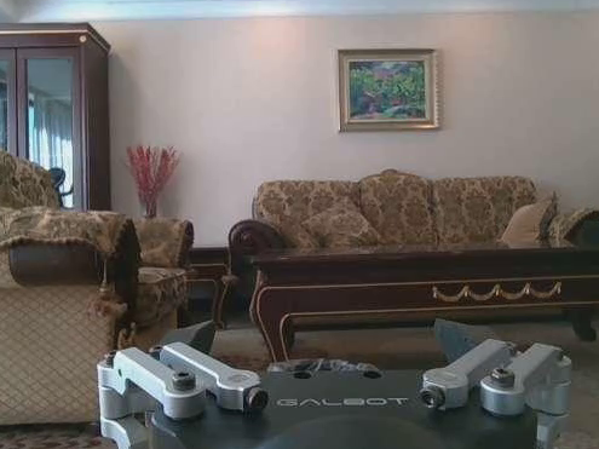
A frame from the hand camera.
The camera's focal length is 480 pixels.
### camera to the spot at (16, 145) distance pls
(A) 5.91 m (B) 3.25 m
(B)

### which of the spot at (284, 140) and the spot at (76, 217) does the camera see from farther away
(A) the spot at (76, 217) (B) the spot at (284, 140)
(B)

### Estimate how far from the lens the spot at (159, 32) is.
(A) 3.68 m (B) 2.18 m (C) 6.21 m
(A)

